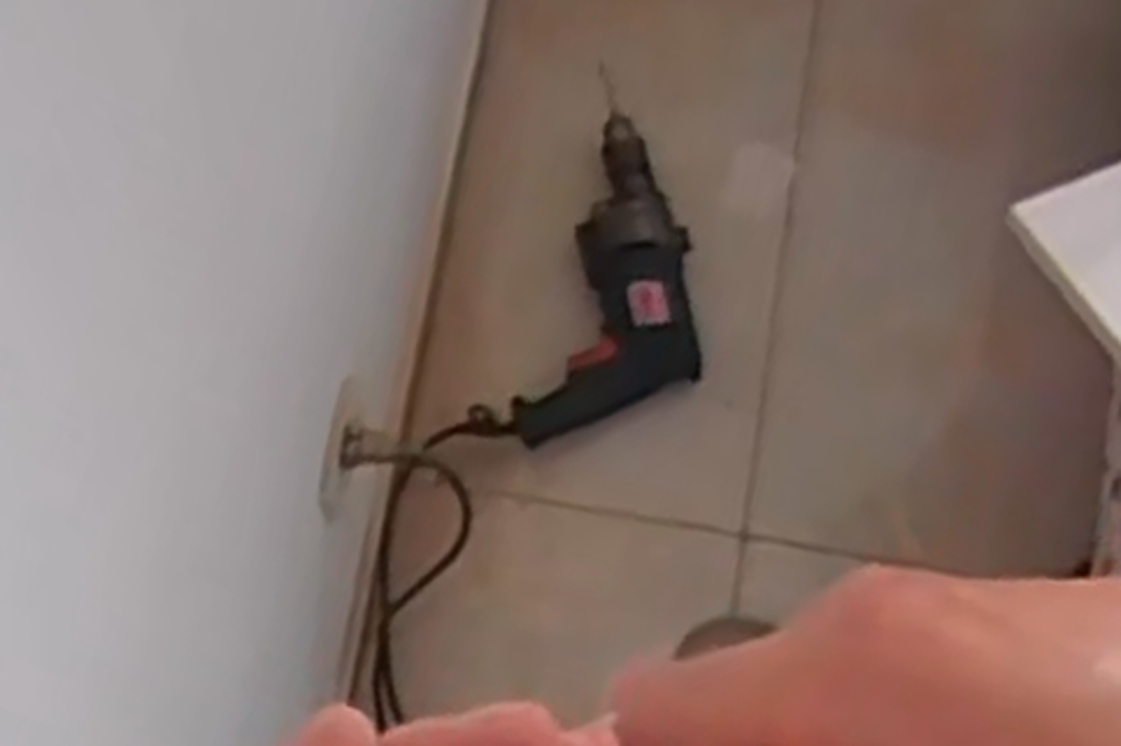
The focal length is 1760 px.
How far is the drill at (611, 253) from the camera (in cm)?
159.7
